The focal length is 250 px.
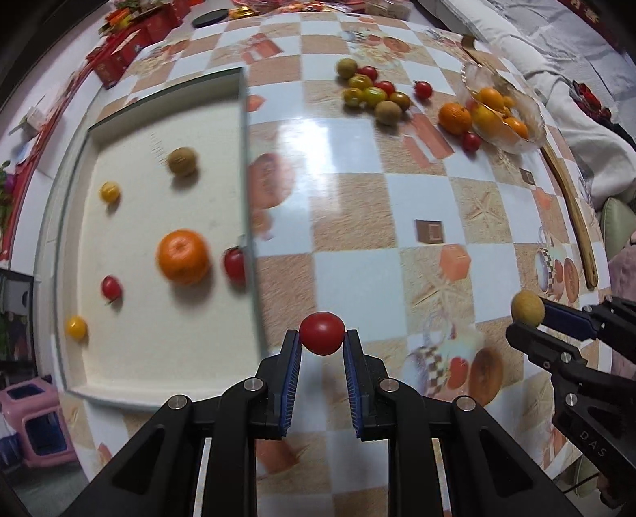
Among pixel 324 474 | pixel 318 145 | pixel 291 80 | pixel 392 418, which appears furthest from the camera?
pixel 291 80

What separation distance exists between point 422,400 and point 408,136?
0.23 m

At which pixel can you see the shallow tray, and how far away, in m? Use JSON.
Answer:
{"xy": [250, 223], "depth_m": 0.179}

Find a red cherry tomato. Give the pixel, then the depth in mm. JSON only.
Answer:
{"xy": [322, 333], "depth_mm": 113}

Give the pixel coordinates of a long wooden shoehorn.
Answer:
[571, 199]

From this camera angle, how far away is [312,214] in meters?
0.19

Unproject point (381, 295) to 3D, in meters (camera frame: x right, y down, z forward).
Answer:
(0.047, 0.027, 0.178)

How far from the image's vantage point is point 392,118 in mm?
201

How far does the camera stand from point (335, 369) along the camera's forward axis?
165 millimetres

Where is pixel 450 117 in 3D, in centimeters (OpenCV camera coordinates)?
(13.0, -14.4, 19.6)

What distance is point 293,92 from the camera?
8.86 inches

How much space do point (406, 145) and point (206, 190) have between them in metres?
0.18

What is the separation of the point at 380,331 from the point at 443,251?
0.08 m

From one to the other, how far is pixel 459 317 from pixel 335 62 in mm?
314

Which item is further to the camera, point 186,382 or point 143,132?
point 143,132

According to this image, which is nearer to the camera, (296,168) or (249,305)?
(249,305)

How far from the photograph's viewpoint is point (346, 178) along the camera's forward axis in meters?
0.20

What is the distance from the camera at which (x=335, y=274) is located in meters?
0.18

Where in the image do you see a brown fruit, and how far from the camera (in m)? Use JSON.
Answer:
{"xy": [182, 160], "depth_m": 0.173}

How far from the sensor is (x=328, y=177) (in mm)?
199

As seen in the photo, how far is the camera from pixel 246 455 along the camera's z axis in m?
0.05
